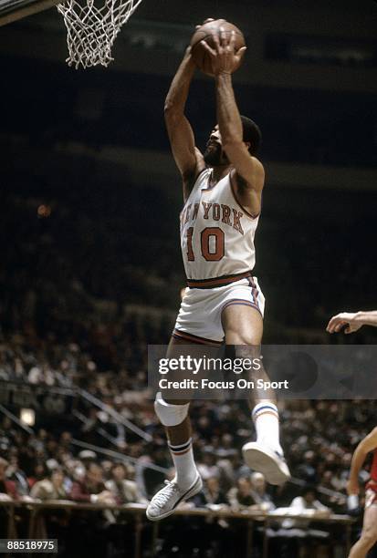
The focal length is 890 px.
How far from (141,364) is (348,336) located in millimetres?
3756

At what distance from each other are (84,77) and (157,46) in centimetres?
188

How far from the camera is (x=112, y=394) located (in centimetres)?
1380

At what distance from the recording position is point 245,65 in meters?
17.4

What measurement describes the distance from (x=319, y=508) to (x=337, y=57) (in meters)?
9.82

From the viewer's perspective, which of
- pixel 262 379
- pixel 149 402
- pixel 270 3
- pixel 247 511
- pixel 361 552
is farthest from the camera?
pixel 270 3

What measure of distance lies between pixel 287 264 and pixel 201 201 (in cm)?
1149

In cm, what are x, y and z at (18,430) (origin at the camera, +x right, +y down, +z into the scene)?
(-238, 213, 1248)

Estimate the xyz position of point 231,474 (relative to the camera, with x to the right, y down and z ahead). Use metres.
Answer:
(0.55, 2.53, 11.48)

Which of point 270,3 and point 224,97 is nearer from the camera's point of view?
point 224,97

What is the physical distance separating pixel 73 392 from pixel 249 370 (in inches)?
354

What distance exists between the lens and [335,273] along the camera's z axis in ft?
54.0

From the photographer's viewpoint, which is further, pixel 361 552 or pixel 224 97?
pixel 361 552

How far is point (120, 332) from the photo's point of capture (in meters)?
15.4

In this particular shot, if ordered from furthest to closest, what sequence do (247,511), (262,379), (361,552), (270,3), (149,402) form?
(270,3) → (149,402) → (247,511) → (361,552) → (262,379)

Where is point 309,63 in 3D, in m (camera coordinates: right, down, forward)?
(2.38, -4.24, 17.45)

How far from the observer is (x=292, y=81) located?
17.3 metres

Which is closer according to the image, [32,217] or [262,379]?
[262,379]

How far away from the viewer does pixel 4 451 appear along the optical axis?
11.8 m

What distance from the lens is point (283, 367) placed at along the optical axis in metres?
13.5

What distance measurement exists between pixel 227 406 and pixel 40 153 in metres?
6.83

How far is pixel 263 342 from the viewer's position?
15508 millimetres

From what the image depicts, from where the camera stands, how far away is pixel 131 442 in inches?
505
